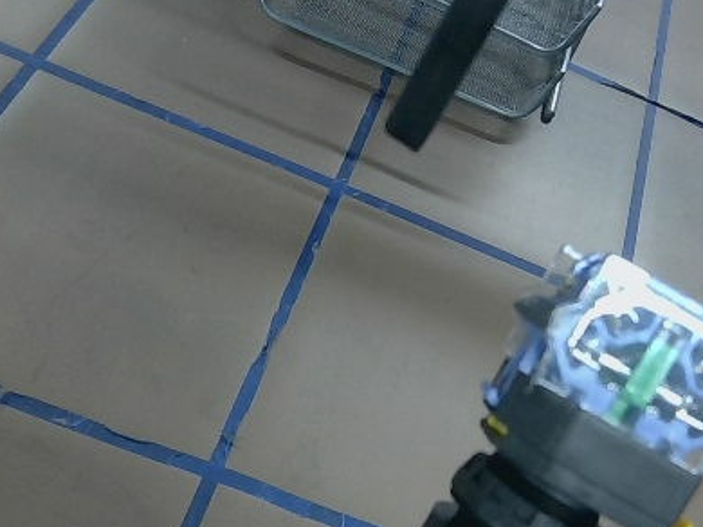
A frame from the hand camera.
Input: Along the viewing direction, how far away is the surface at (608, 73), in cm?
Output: Its depth is about 78.1cm.
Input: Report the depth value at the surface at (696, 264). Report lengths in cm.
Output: 68.3cm or so.
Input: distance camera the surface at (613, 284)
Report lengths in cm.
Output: The camera is 12.9cm from the surface at (613, 284).
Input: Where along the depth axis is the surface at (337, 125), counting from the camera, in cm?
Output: I'd estimate 67.1cm.
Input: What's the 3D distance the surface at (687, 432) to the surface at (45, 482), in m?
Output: Around 0.433m.
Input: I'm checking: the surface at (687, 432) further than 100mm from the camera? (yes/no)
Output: yes
